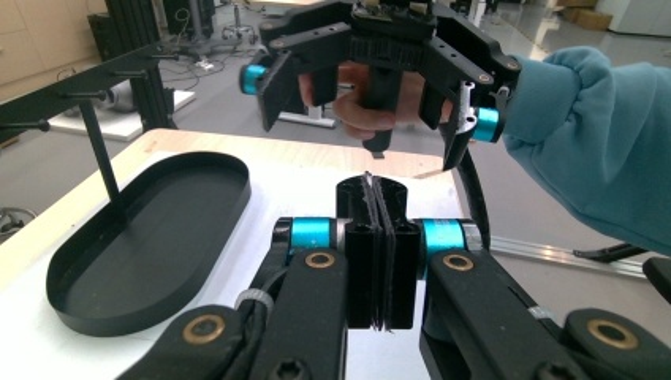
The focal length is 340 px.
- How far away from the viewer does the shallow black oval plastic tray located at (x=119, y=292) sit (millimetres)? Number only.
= 358
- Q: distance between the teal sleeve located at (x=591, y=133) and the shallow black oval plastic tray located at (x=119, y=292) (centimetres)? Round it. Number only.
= 46
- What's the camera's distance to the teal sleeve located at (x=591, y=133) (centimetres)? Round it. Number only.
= 26
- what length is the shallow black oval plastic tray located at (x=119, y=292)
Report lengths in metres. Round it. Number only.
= 0.28
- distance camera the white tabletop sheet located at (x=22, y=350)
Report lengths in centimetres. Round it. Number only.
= 30
